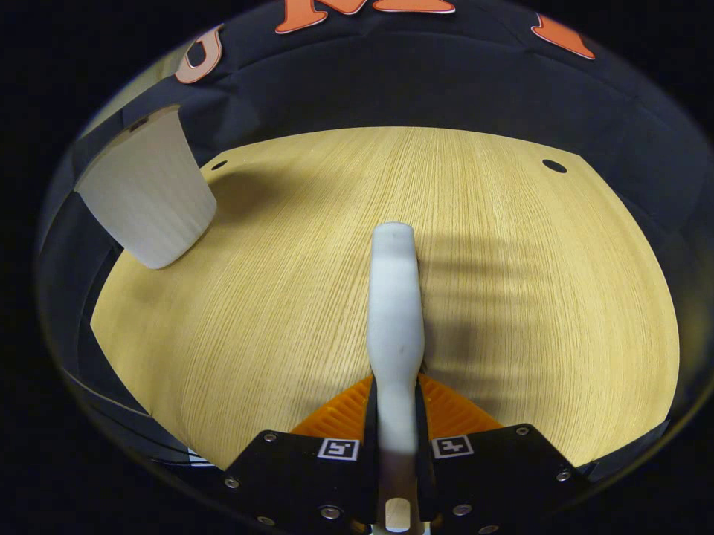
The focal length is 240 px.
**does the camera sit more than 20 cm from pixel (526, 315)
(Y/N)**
N

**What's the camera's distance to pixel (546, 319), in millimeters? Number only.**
135

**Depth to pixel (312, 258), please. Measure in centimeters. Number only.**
21.2

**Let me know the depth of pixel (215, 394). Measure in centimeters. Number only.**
14.8

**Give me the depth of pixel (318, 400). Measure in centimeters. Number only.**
13.6

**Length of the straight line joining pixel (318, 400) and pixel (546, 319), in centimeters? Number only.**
18.0

